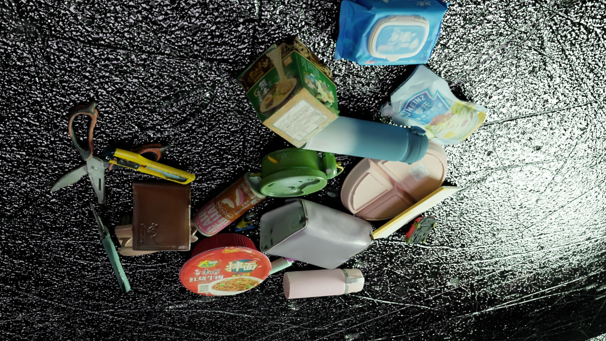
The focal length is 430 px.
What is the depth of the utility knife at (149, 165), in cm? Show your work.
Edges: (103, 152), (194, 179)
Physical size across the view ≈ 15.4 cm
Size in pixels = sqrt((194 - 103)^2 + (179 - 152)^2) = 95 px
Distance = focal length * physical size / size in pixels = 430 * 15.4 / 95 = 69.7 cm
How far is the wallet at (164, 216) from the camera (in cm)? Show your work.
Edges: (161, 182), (161, 251)
Physical size across the view ≈ 12.1 cm
Size in pixels = 251 - 182 = 69 px
Distance = focal length * physical size / size in pixels = 430 * 12.1 / 69 = 75.4 cm
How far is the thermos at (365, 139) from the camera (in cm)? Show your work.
Edges: (319, 132), (428, 147)
Physical size across the view ≈ 18.6 cm
Size in pixels = sqrt((428 - 319)^2 + (147 - 132)^2) = 110 px
Distance = focal length * physical size / size in pixels = 430 * 18.6 / 110 = 72.7 cm
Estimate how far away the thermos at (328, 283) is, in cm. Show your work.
Edges: (283, 286), (364, 279)
Physical size across the view ≈ 20.4 cm
Size in pixels = sqrt((364 - 283)^2 + (286 - 279)^2) = 81 px
Distance = focal length * physical size / size in pixels = 430 * 20.4 / 81 = 108.3 cm
